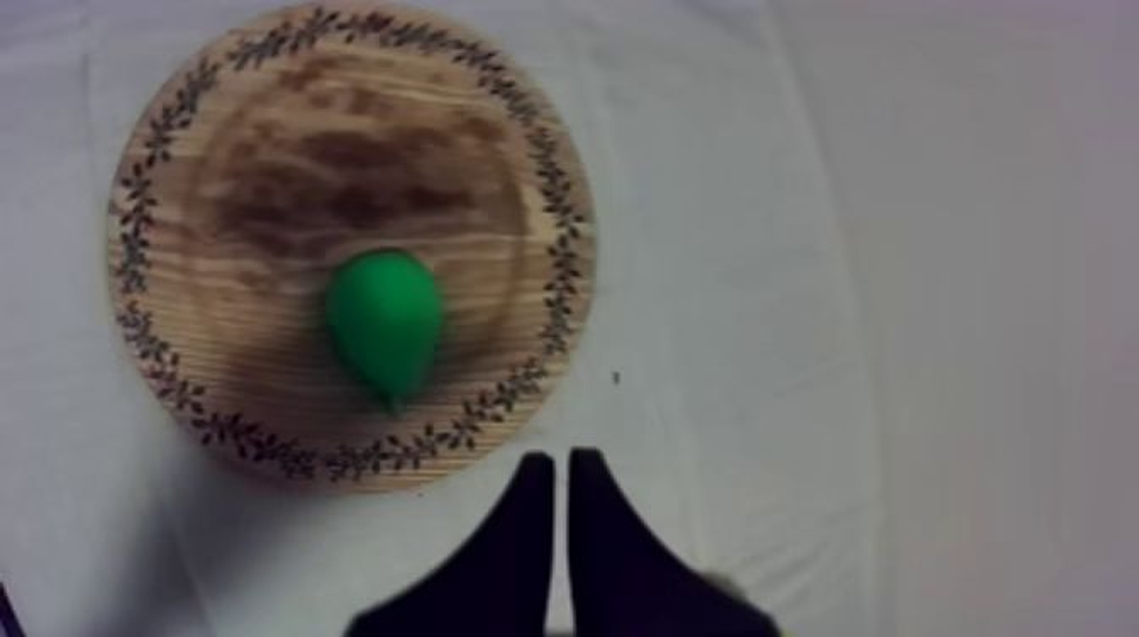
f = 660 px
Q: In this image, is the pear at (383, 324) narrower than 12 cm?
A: Yes.
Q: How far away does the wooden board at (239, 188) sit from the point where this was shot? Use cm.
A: Approx. 33.9 cm.
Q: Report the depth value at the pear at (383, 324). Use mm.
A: Approx. 326 mm.
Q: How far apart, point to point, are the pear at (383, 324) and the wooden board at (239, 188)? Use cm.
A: Approx. 12.6 cm.
